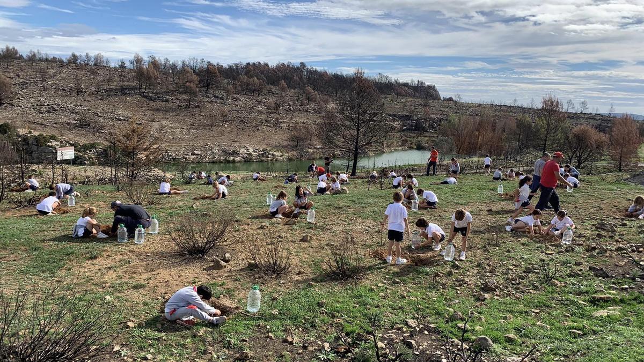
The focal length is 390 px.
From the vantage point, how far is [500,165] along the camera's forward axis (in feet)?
83.5

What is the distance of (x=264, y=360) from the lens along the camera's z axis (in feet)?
13.4

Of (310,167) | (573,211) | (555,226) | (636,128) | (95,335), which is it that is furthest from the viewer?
(636,128)

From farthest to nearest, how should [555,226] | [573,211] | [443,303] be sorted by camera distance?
1. [573,211]
2. [555,226]
3. [443,303]

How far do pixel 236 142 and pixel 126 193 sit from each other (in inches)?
1338

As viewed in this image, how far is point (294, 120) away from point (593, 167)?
40772mm

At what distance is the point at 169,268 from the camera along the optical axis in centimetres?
649

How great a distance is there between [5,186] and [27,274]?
954 cm

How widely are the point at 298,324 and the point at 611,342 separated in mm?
3483

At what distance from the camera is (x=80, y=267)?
6.30 m

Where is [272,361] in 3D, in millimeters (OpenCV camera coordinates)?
(-512, 1880, 4078)

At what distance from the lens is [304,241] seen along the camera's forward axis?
815cm

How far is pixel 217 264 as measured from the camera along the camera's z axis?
6.59 metres

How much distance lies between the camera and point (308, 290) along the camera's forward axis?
5766 mm

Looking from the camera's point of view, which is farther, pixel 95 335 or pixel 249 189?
pixel 249 189

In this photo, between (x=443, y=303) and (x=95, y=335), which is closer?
(x=95, y=335)

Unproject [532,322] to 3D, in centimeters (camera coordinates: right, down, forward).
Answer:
(262, 175, 486)

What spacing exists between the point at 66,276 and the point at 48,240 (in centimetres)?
223

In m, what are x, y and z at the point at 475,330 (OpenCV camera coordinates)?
(1.81, 1.77, 4.62)

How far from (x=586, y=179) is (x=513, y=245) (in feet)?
38.5

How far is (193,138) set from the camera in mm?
44344

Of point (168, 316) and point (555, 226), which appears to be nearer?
point (168, 316)

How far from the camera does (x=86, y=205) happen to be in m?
11.4
